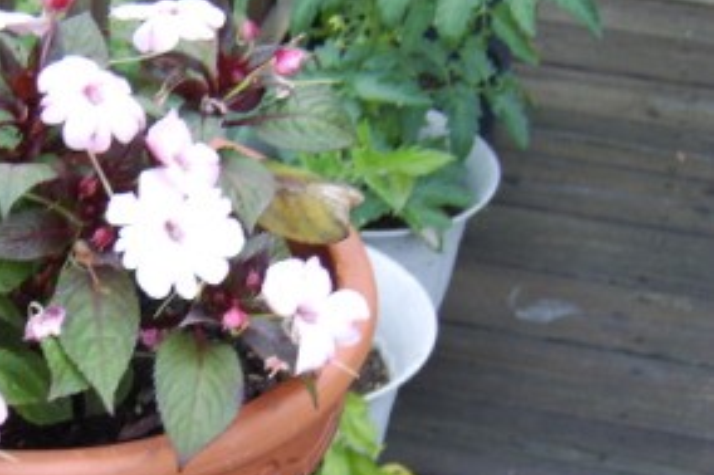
Prompt: How far does the camera sit from the ribbed rim of pot @ <84, 463>? Tell me briefly.
Response: About 112 cm from the camera.

Prompt: Is the potted plant @ <28, 345> in front of the white plastic pot @ <398, 333>, as seen from the camera? True or false?
Response: True.

Prompt: What's the z-distance of the spot at pixel <514, 219> from the camera? Tell me briefly.
Response: The spot at pixel <514, 219> sits about 261 cm away.

Prompt: Quick check: how far is the potted plant @ <28, 345> from the spot at pixel <222, 76>? Tell me briefly.
Response: About 16 cm apart.

Prompt: From this vantage point, how far off is the spot at pixel <509, 295>? Tell me briefly.
Response: Around 245 cm.

Prompt: How far do you reckon the white plastic pot @ <398, 333> is from the spot at pixel <509, 295>? Tell me briefly.
Response: Roughly 63 cm in a straight line.

Prompt: Give me the range from the camera to the spot at pixel <222, 76>. Tell me briefly.
Response: I'd estimate 121 cm.

